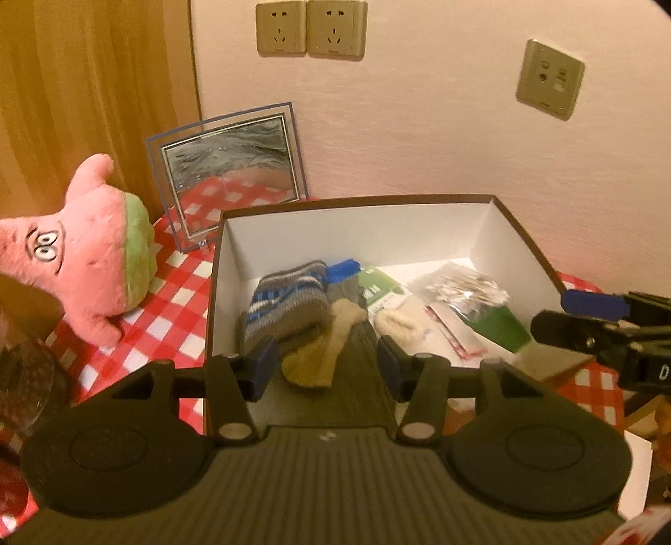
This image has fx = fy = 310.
**Question:** Tell me how far into the scene the red-and-white checked cloth near x=168, y=302 sits, measured from the camera. Roughly is fine. Say it as you would aloud. Not visible? Then just say "skip".
**Answer:** thirty-seven centimetres

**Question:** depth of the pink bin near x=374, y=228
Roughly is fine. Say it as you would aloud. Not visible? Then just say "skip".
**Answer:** skip

**Question:** Locate a pink star plush toy with one point. Not visible? Then just say "skip".
**Answer:** x=88, y=247

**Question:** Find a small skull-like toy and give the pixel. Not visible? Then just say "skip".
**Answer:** skip

